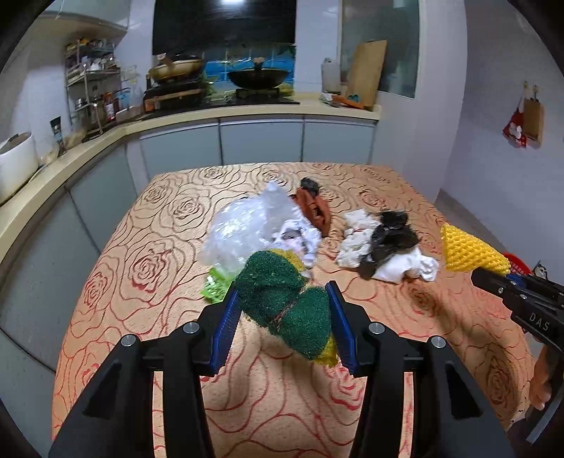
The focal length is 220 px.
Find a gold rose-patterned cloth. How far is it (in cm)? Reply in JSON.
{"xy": [271, 403], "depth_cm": 14.3}
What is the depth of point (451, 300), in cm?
21.5
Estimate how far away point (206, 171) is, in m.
0.483
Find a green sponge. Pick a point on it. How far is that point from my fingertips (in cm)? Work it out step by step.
Where the fingertips would meet: pixel (281, 290), depth: about 13.1 cm
Green sponge: pixel (269, 285), depth: about 10.4 cm
Forward = object depth - fingertip depth = 10.4 - 13.1 = -2.7 cm
Right of the fingertips: about -0.6 cm
Down from the fingertips: about -1.0 cm
Straight-line distance = sqrt(forward^2 + right^2 + down^2) = sqrt((-2.7)^2 + (-0.6)^2 + (-1.0)^2) = 2.9 cm
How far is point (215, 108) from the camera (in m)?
0.745
